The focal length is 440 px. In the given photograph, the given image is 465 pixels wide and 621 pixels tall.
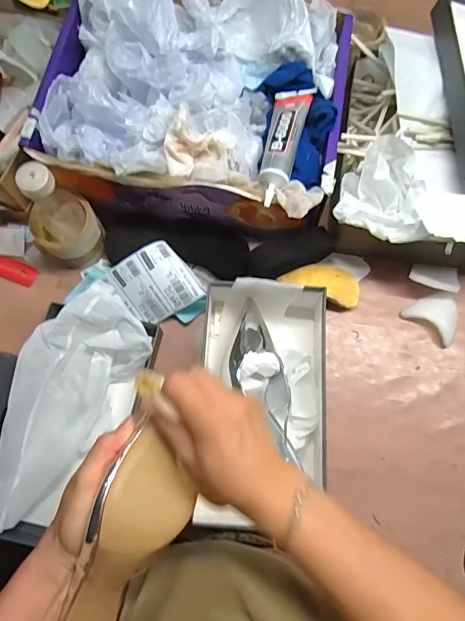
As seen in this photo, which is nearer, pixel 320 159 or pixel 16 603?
pixel 16 603

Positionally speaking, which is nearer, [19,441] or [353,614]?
[353,614]

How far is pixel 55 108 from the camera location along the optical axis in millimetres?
604

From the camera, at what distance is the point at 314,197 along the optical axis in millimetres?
539

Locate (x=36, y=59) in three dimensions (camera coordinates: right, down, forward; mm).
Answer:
(-313, -400, 701)

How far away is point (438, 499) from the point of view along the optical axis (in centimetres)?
57.9

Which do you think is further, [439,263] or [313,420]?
[439,263]

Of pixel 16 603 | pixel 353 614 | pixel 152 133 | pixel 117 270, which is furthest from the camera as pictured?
pixel 117 270

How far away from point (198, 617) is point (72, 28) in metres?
0.717

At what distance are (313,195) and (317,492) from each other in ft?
1.149

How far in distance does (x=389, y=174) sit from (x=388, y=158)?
29 millimetres

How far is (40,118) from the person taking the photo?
57.9 cm

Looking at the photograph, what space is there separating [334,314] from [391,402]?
0.491 ft

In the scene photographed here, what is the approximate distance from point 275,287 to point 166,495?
30.7cm

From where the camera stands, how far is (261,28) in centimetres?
63.5

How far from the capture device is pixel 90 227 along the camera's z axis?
62.1 centimetres

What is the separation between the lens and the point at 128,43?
0.582 metres

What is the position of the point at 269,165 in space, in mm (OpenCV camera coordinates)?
(46, -182, 552)

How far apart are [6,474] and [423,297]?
0.626 meters

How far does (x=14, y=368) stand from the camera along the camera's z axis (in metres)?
0.553

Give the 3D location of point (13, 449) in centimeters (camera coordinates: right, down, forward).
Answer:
(-28.2, 18.0, 56.7)

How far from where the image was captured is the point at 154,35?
0.542m

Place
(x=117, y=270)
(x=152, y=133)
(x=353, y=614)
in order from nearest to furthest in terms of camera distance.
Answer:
(x=353, y=614) < (x=152, y=133) < (x=117, y=270)
